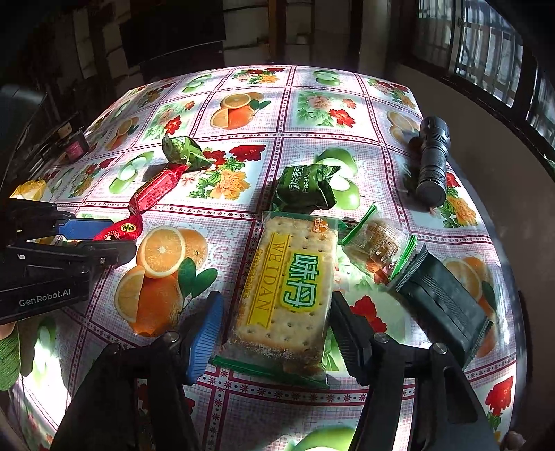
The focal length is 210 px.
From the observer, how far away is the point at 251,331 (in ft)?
0.320

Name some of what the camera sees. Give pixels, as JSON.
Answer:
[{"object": "clear-wrapped cracker pack", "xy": [287, 288]}]

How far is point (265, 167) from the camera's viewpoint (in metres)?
0.208

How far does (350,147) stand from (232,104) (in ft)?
0.587

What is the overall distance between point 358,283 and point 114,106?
722 mm

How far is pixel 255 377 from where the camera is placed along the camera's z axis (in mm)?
100

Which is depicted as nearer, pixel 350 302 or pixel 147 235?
pixel 350 302

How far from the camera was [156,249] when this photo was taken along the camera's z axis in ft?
0.497

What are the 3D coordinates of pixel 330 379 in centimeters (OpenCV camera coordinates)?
(3.1, 7.7, 9.6)

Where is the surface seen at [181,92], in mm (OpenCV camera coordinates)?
(-179, -284, 310)

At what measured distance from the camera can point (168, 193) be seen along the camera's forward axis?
0.188m

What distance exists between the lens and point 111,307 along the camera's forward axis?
0.121 meters

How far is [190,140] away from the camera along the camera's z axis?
18.6 centimetres

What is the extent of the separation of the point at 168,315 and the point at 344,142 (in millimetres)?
239

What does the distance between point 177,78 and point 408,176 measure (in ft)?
1.717

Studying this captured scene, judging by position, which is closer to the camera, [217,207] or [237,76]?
[217,207]

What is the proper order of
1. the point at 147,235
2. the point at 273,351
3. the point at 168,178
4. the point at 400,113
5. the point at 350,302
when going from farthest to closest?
the point at 400,113
the point at 168,178
the point at 147,235
the point at 350,302
the point at 273,351

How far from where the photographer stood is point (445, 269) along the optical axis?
122 millimetres
